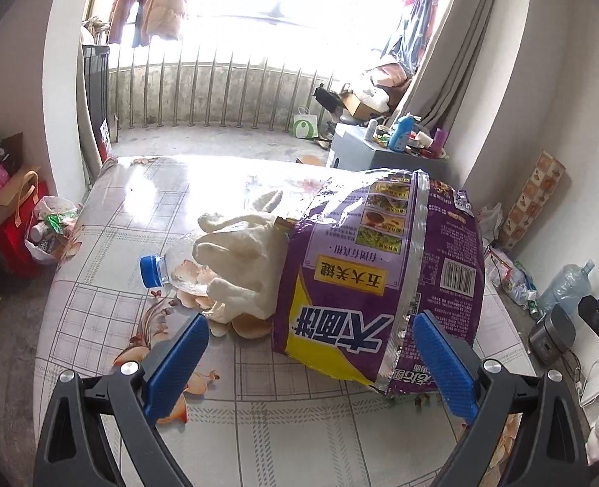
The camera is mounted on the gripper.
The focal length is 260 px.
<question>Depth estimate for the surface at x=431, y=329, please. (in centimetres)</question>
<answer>8.8</answer>
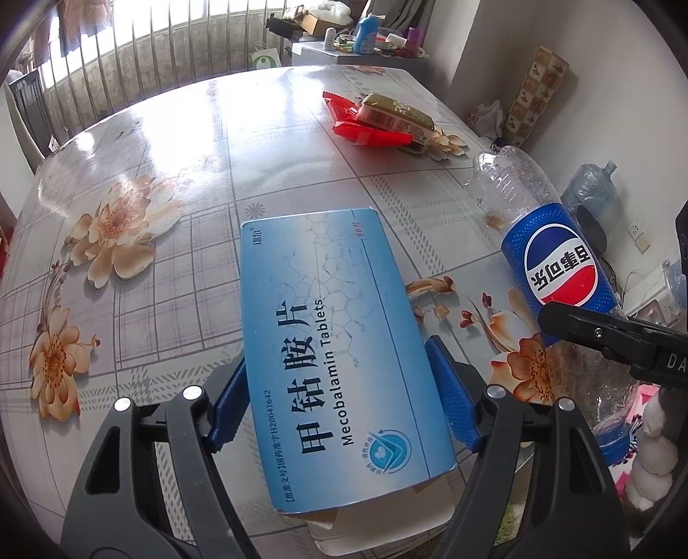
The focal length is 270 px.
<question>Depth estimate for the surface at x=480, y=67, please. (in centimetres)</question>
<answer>93.1</answer>
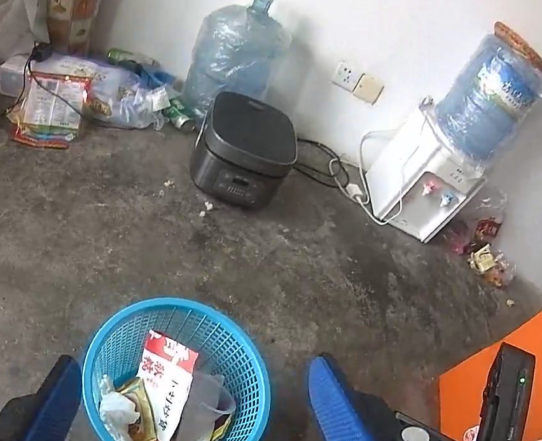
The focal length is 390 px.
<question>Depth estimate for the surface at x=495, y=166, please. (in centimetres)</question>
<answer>137.8</answer>
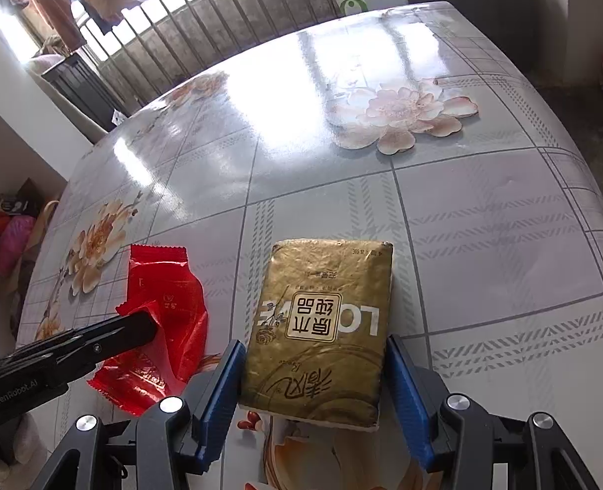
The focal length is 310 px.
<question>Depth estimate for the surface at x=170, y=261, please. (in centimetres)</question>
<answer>17.2</answer>
